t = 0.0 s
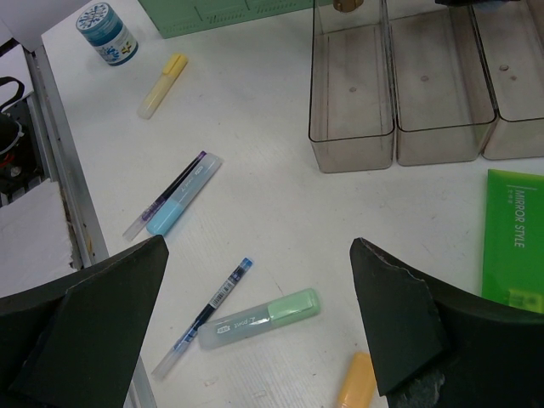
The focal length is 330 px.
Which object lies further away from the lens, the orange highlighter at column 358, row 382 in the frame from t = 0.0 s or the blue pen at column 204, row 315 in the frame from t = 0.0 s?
The blue pen.

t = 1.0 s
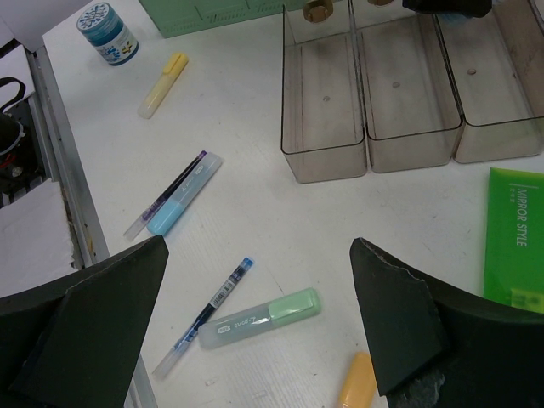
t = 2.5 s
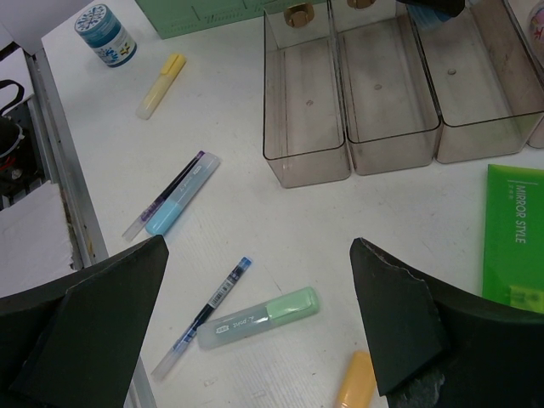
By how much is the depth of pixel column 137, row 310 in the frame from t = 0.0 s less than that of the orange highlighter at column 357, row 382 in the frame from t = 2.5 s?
13.3 cm.

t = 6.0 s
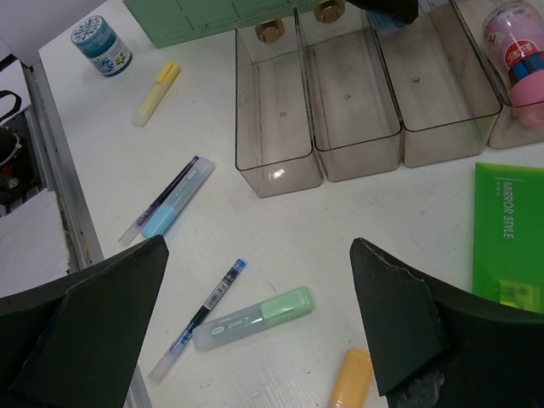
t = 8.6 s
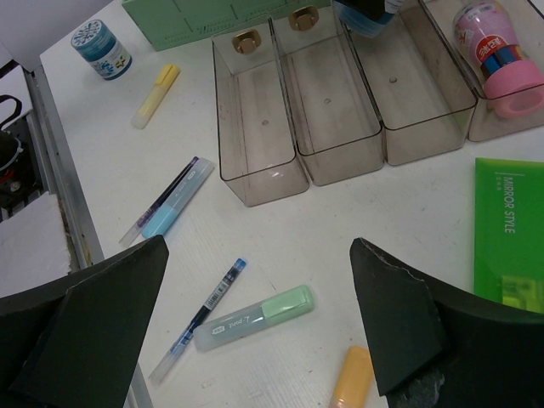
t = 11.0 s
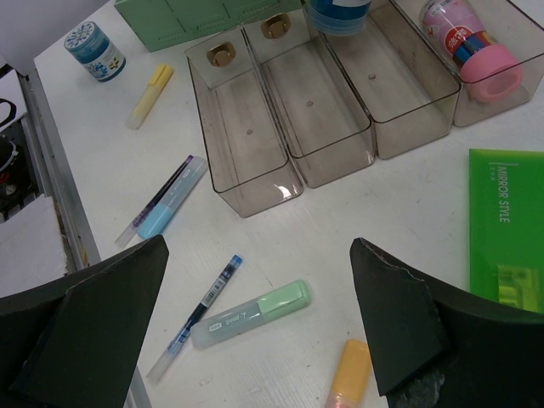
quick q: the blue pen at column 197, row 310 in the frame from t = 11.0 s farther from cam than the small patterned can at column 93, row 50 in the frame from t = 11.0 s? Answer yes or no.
No.

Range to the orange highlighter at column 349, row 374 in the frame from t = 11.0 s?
25.1 cm.

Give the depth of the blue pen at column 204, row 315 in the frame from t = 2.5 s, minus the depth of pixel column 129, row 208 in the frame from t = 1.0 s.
-9.4 cm.

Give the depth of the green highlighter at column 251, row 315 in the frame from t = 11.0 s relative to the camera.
29.9 cm.

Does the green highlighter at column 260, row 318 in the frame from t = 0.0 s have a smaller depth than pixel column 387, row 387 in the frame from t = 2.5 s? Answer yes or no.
No.

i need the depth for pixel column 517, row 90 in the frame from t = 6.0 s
29.4 cm.

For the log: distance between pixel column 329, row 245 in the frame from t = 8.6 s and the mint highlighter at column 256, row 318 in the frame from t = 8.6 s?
9.7 cm.

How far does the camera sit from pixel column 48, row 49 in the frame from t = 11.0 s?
71.7 cm.

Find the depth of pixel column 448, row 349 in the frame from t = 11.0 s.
6.8 cm.

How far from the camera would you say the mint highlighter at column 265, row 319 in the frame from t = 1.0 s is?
29.9 cm.

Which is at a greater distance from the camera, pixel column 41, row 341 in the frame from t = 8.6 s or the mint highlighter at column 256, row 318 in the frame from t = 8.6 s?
The mint highlighter at column 256, row 318 in the frame from t = 8.6 s.

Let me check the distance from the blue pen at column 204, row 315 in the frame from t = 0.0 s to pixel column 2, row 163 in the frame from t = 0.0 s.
44.3 cm.

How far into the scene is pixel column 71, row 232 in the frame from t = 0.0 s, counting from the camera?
43.5 cm.

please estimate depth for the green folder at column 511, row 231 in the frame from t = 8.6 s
26.8 cm.

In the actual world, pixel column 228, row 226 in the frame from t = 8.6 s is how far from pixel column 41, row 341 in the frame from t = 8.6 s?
29.8 cm.

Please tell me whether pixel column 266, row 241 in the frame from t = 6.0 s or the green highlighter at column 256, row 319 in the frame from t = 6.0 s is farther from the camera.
Pixel column 266, row 241 in the frame from t = 6.0 s.

